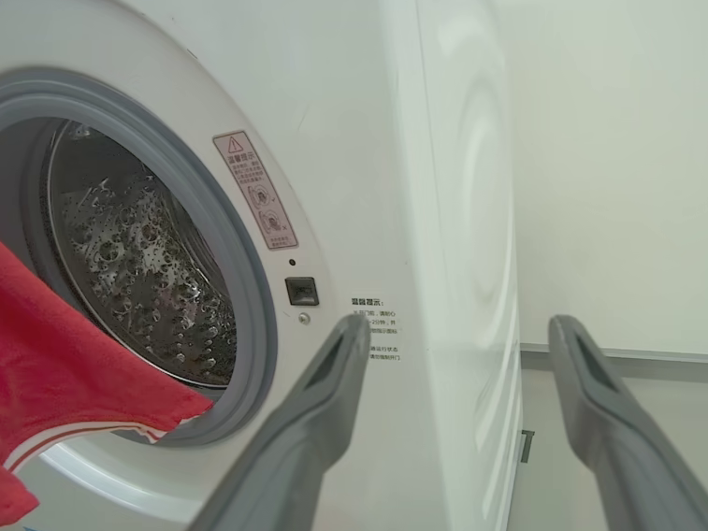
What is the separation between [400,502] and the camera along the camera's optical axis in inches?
13.56

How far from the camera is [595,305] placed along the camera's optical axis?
2.687 ft

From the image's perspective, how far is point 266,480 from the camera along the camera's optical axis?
0.067 metres

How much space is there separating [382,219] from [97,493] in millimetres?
439

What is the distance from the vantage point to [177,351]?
1.814 ft

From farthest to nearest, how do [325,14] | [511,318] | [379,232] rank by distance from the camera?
1. [511,318]
2. [379,232]
3. [325,14]

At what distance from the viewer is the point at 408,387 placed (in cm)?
30.1

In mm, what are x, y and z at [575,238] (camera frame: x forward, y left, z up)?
(787, -401, 50)

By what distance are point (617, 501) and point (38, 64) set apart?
0.411 metres

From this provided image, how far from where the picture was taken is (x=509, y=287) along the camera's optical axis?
59.0 centimetres

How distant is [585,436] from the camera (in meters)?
0.075

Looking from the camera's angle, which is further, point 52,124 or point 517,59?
point 517,59

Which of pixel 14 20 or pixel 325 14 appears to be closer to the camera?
pixel 325 14

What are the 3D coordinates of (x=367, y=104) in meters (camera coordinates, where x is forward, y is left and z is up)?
(0.246, -0.007, 0.084)

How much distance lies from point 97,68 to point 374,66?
193 millimetres

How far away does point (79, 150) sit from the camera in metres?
0.523

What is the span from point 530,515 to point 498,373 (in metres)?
0.270

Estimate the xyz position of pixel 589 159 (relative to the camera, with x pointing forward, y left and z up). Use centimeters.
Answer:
(72.6, -39.4, 18.1)

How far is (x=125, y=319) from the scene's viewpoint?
580 millimetres

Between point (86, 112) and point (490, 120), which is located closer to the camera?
point (86, 112)

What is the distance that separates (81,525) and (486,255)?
0.528 meters

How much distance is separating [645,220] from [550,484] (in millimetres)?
469

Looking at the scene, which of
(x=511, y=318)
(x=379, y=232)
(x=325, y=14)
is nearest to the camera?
(x=325, y=14)
